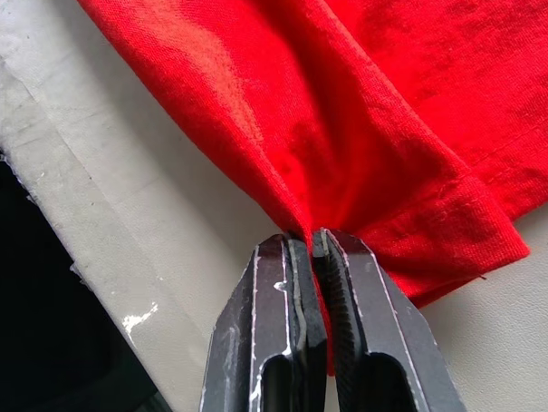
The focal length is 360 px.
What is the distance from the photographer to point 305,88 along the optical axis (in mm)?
108

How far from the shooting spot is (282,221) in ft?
0.31

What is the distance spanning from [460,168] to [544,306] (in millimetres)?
49

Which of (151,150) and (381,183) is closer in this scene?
(381,183)

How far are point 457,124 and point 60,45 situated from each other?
0.557ft

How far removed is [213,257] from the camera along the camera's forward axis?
12.9 centimetres

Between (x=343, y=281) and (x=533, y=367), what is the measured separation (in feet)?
0.24

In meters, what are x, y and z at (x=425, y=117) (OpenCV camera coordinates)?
(0.042, -0.025, 0.099)

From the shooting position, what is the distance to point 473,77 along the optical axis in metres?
0.10

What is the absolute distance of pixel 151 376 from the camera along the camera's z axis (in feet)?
0.43

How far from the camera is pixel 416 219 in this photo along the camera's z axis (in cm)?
8.9

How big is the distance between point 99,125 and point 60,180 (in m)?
0.03

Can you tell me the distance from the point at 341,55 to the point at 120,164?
0.10 metres

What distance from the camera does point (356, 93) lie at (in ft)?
0.32

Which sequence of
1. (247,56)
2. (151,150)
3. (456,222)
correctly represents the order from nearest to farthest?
(456,222), (247,56), (151,150)

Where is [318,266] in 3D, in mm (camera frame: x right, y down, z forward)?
(10, 14, 85)

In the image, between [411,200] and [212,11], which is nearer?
[411,200]

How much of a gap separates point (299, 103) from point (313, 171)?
21 millimetres

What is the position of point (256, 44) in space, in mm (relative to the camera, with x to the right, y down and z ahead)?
(-6, -52, 115)

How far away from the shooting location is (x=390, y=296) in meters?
0.07

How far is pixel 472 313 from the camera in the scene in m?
0.10

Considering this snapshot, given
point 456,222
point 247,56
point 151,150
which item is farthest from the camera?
point 151,150

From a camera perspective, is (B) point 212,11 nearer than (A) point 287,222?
No
